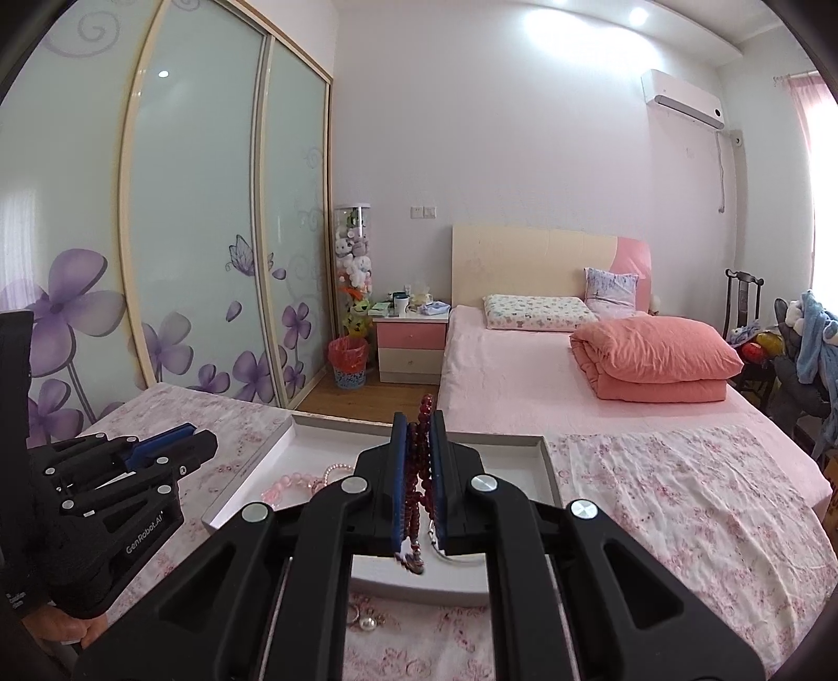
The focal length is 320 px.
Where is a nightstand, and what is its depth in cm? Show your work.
Position in the image: (411, 341)
Edge pixels: (408, 383), (411, 311)
Apparent size = sqrt((411 - 408)^2 + (383 - 311)^2) = 72 px
Real size ≈ 46.6 cm
Depth = focal length * real size / apparent size = 320 * 46.6 / 72 = 207.1 cm
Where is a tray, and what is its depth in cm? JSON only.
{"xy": [307, 443], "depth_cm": 39.0}
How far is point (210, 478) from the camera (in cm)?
30.9
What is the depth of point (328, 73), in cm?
170.2
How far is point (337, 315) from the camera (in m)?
2.338
